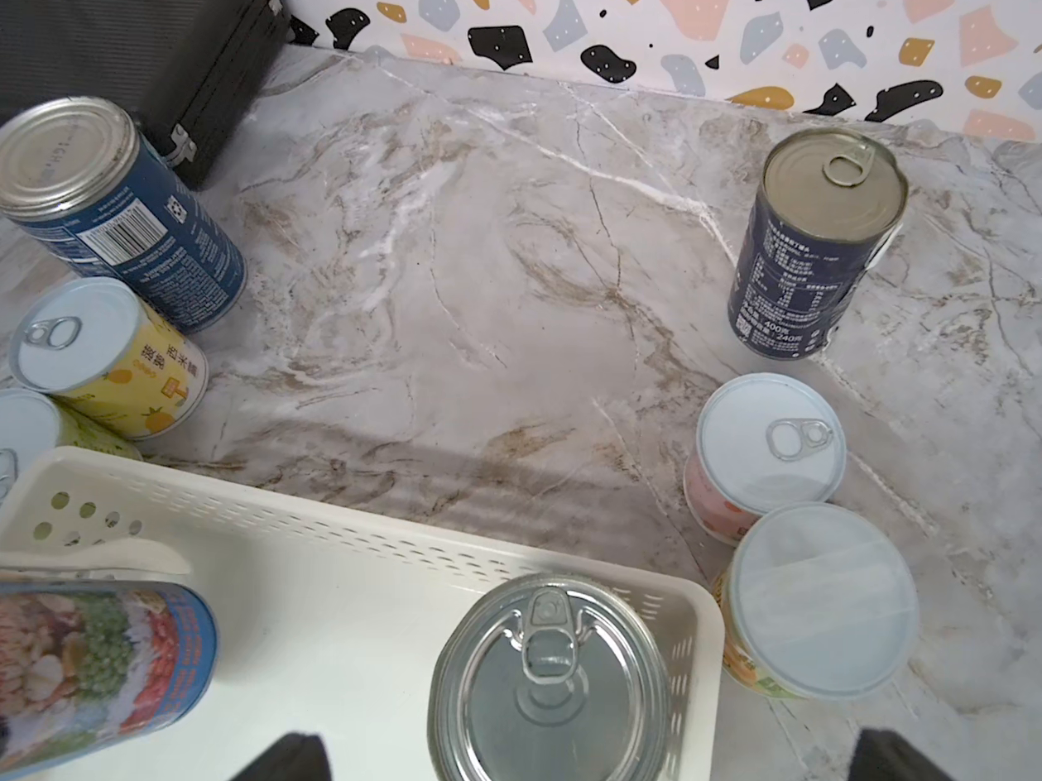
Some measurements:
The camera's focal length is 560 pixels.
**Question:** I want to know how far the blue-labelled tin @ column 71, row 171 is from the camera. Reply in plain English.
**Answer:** From where the picture was taken, the blue-labelled tin @ column 71, row 171 is about 308 millimeters away.

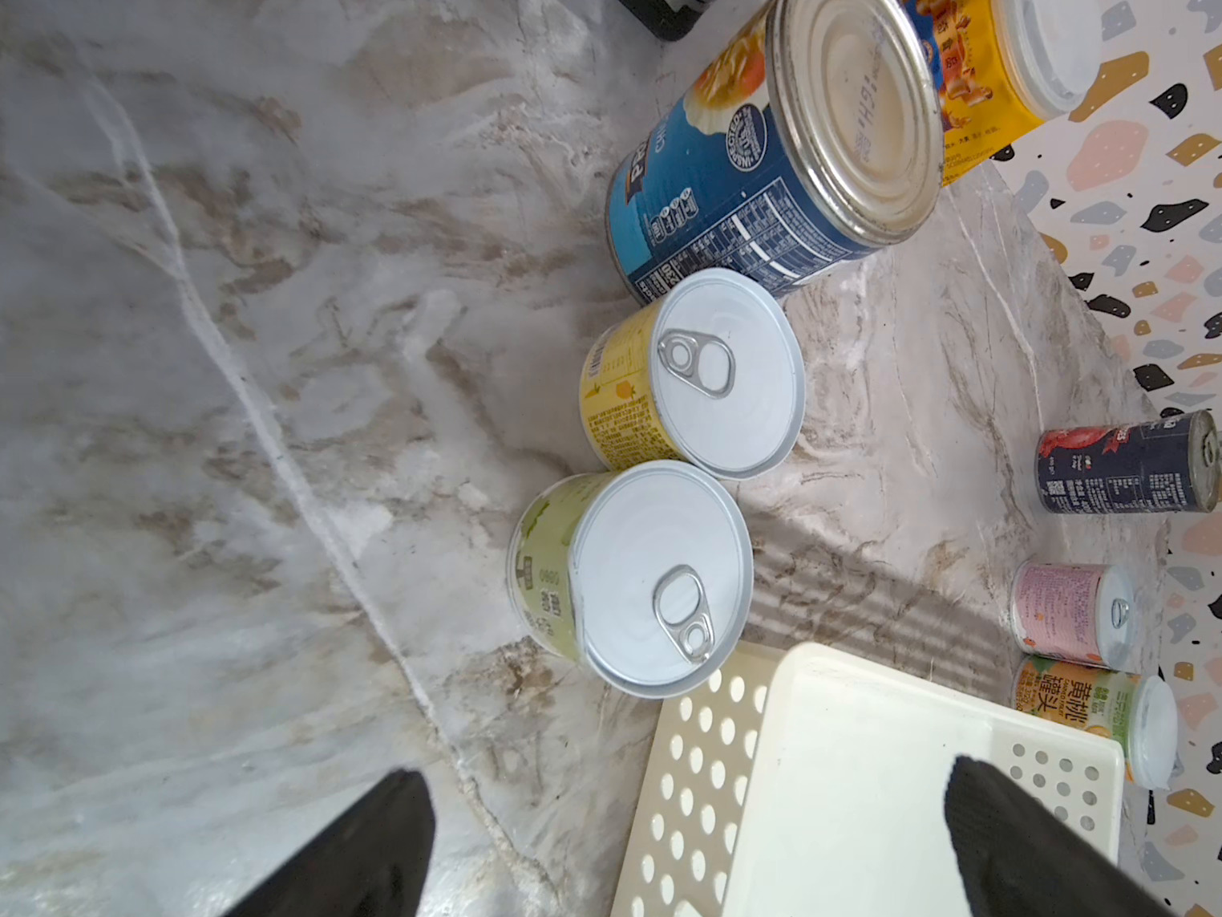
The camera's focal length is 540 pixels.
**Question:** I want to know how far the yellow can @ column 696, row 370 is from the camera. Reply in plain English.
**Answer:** From where the picture was taken, the yellow can @ column 696, row 370 is about 194 millimeters away.

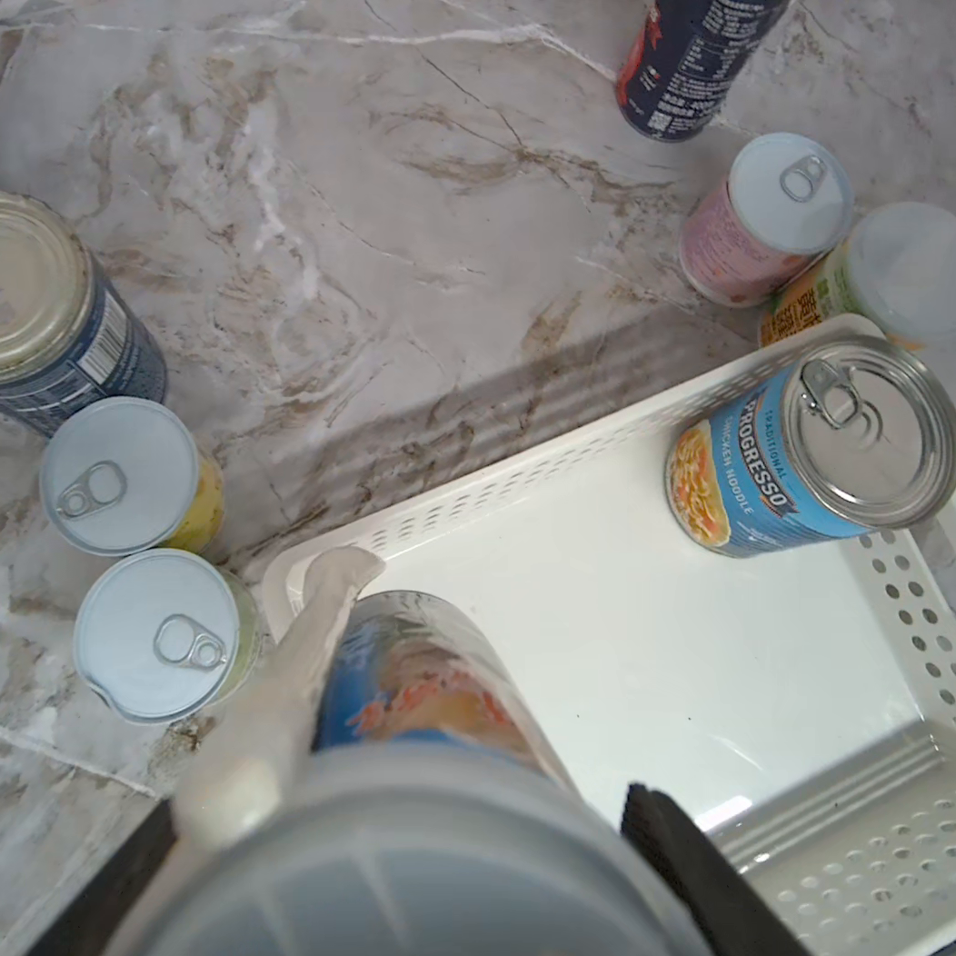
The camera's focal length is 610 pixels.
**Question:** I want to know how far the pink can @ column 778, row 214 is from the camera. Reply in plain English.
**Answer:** From where the picture was taken, the pink can @ column 778, row 214 is about 356 millimeters away.

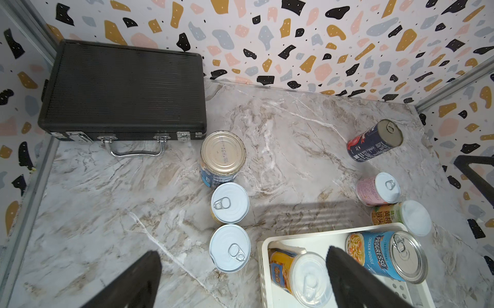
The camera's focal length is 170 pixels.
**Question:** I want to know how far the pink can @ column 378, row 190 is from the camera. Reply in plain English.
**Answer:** From where the picture was taken, the pink can @ column 378, row 190 is about 427 millimeters away.

